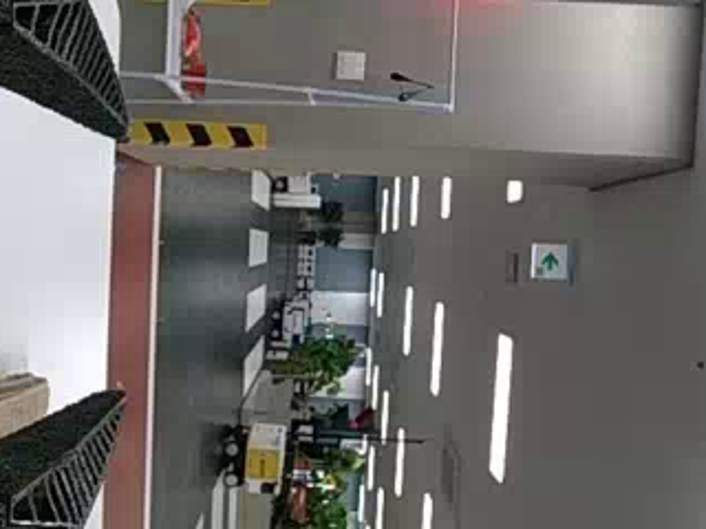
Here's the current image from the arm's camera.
Q: Is point 660,281 more remote from the camera than point 477,267?
(A) No (B) Yes
A: A
Q: Which has more distance from the camera: point 36,329 or point 448,355?
(A) point 448,355 (B) point 36,329
A: A
Q: Depth estimate for point 382,355, please.
(A) 19.3 feet (B) 33.8 feet (C) 11.0 feet
A: B
Q: Tell me how far into the scene point 521,375 sits, measured from the camera.
(A) 12.8 feet (B) 8.0 feet
A: A
